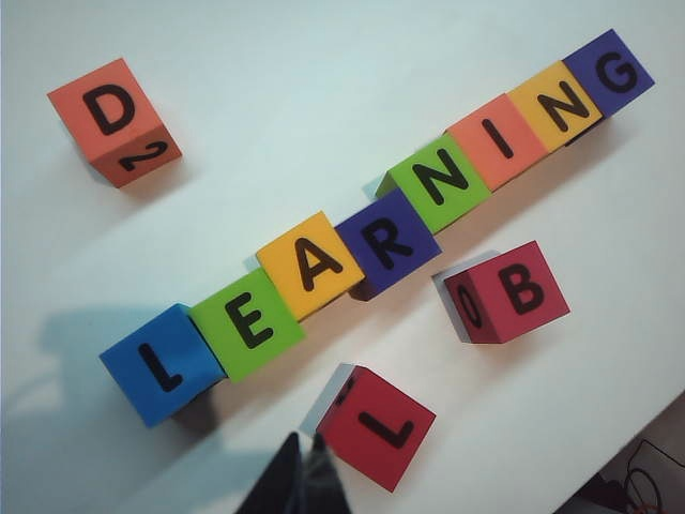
Quick check: how far is pixel x=471, y=46 from the white bench at x=354, y=63? Answer in a sentence.
The segment joining pixel x=471, y=46 and the white bench at x=354, y=63 has a length of 9.6 cm.

In this picture, how far from the camera is the white bench at x=354, y=63? Answer in a sentence.
The depth of the white bench at x=354, y=63 is 37.7 cm.

Estimate depth: pixel x=471, y=46. Answer in a sentence.
Along the camera's viewing axis, pixel x=471, y=46 is 39.1 cm out.

Between pixel x=493, y=330 and pixel x=531, y=353, which is further from where the shot was taken? Answer in a sentence.
Comparing pixel x=531, y=353 with pixel x=493, y=330, the object at greater depth is pixel x=531, y=353.

depth of pixel x=301, y=66
Answer in a sentence.
In camera coordinates, pixel x=301, y=66 has a depth of 37.1 cm.

What's the range from the camera to pixel x=378, y=177? Answer in a sentence.
The estimated depth of pixel x=378, y=177 from the camera is 36.3 cm.

Guess how far pixel x=227, y=390 is from the lens. Answer in a sentence.
The camera depth at pixel x=227, y=390 is 32.4 cm.

